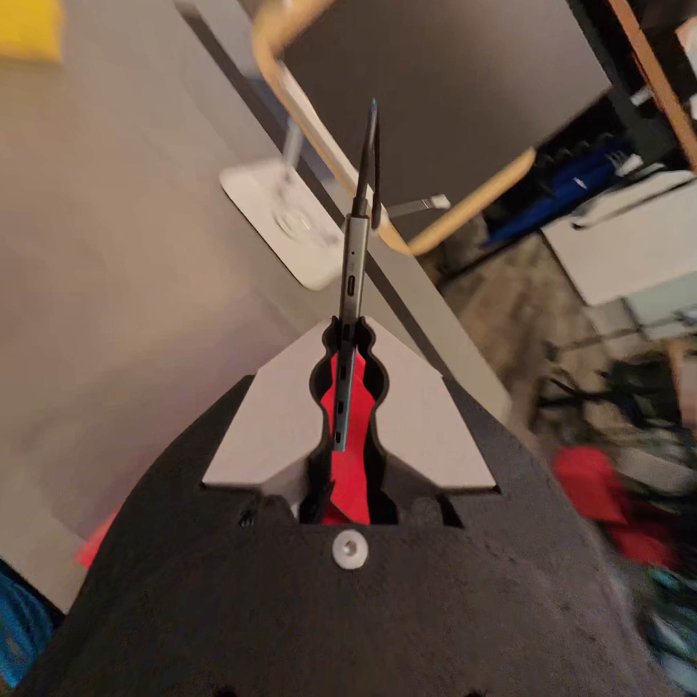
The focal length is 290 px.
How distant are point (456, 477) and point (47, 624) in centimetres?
72.7

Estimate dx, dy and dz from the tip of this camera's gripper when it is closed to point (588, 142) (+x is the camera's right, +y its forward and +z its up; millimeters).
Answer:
(1230, 1348, 1042)

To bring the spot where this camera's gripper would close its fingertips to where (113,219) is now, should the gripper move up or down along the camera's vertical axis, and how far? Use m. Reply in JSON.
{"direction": "up", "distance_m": 0.140}

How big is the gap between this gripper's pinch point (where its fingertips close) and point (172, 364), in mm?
280

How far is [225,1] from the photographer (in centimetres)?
60.9

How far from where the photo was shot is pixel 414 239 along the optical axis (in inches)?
15.55

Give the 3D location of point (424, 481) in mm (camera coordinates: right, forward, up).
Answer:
(17, 64, -29)

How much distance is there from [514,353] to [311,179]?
2.396 meters

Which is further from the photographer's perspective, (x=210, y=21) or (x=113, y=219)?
(x=210, y=21)

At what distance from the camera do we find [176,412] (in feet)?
1.073

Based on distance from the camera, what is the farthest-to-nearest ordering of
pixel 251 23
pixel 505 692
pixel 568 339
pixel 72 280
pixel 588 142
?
1. pixel 568 339
2. pixel 588 142
3. pixel 251 23
4. pixel 72 280
5. pixel 505 692

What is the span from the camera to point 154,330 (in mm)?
341

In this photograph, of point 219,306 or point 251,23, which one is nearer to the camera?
point 219,306

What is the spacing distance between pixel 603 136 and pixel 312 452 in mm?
2106

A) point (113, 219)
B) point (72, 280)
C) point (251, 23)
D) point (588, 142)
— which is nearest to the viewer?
point (72, 280)

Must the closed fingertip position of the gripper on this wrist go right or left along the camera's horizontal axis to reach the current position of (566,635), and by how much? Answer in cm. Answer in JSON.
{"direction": "right", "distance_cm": 3.0}

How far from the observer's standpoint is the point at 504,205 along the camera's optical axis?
1683 millimetres

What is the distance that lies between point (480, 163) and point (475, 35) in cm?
14.7

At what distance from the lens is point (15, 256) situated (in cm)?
29.0

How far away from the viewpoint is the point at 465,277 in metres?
2.358

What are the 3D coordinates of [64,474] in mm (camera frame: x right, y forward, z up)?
(-255, 263, -113)

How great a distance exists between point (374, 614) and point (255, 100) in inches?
29.87

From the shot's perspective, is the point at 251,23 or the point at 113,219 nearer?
the point at 113,219

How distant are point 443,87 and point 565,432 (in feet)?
9.821

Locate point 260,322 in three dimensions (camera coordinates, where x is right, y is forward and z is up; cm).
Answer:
(-12.7, 42.3, 3.8)

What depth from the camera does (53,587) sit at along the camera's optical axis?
9.42 inches

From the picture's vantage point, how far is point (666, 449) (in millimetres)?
3367
